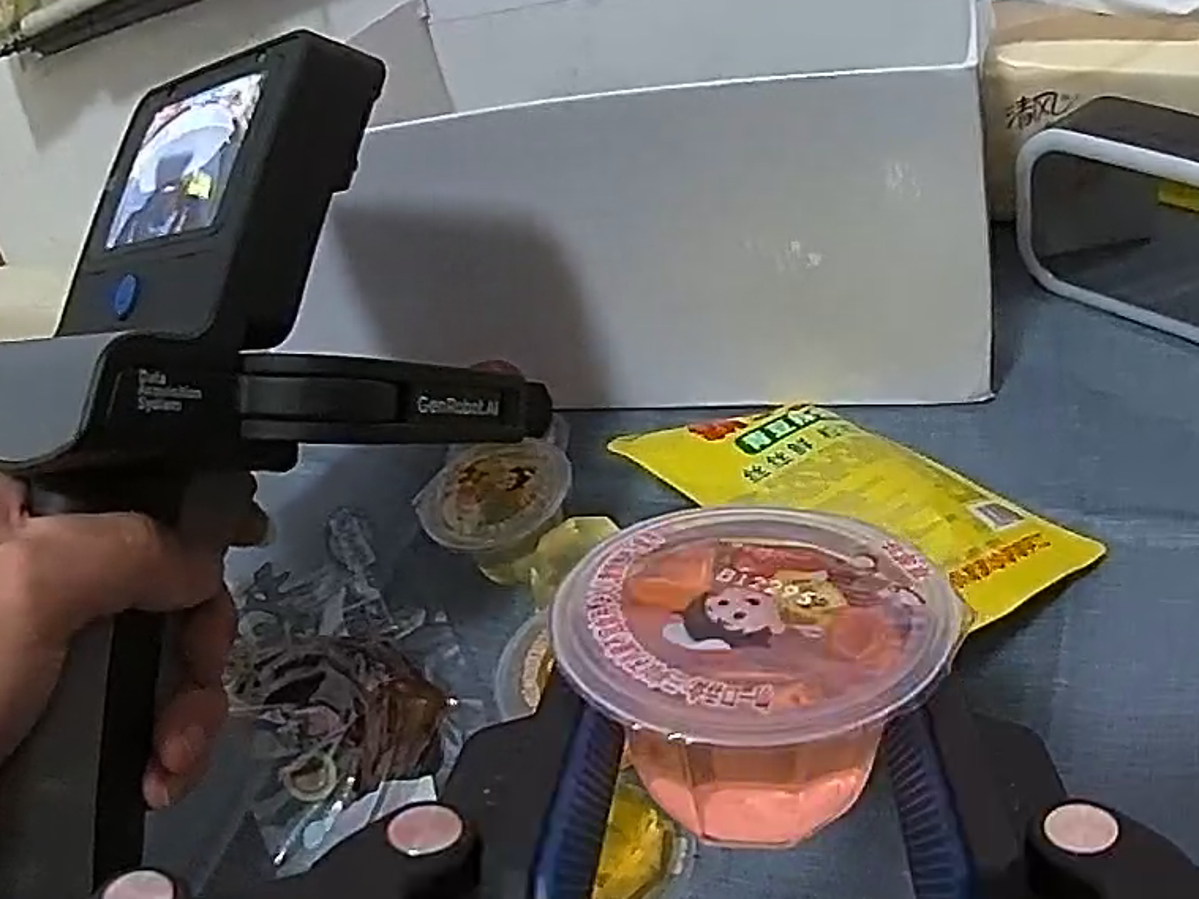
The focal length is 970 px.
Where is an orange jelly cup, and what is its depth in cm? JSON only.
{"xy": [757, 646], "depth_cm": 10.8}
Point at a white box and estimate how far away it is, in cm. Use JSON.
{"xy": [686, 169], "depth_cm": 28.6}
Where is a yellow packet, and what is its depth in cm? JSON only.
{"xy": [801, 454], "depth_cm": 27.6}
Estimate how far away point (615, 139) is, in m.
0.283
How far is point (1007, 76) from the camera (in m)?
0.369
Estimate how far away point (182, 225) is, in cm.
20.0
